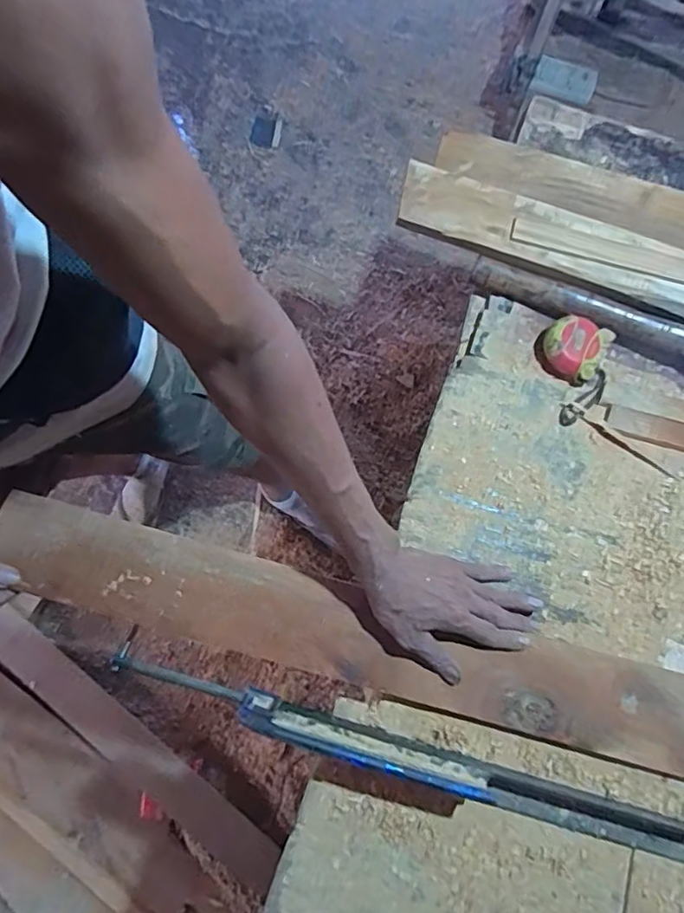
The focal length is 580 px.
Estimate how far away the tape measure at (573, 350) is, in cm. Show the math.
Endpoints: (588, 319), (555, 377)
True span ≈ 8.2 cm
Apparent span = sqrt((588 - 555)^2 + (377 - 319)^2) = 67 px
Depth = focal length * true span / apparent span = 580 * 8.2 / 67 = 71.0 cm
